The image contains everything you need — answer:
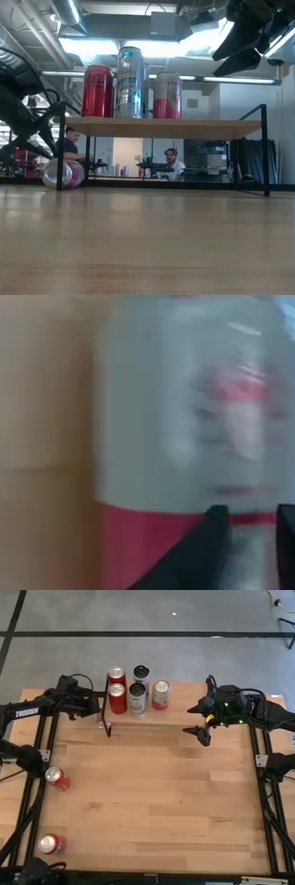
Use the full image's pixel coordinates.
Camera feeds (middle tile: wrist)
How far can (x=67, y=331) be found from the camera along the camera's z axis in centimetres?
15.3

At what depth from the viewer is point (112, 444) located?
13.6cm

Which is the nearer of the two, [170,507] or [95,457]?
[170,507]

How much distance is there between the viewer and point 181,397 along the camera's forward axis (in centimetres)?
12.3

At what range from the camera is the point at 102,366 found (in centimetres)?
14.0

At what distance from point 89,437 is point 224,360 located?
5.8 cm

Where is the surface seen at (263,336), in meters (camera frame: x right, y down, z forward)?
(0.032, -0.029, 0.124)

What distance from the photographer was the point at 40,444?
0.488 ft

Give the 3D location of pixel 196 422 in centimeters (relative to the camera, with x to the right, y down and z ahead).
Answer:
(1.3, -0.6, 12.3)

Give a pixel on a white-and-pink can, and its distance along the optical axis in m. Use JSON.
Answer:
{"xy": [205, 426], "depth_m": 0.122}

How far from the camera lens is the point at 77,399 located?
0.156 metres

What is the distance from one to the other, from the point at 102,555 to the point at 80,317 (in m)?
0.081

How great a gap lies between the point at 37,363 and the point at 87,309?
0.026 metres

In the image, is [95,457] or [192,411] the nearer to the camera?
[192,411]

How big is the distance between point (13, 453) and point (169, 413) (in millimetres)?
51

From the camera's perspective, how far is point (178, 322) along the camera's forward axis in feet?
0.406

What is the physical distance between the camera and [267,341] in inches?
4.90
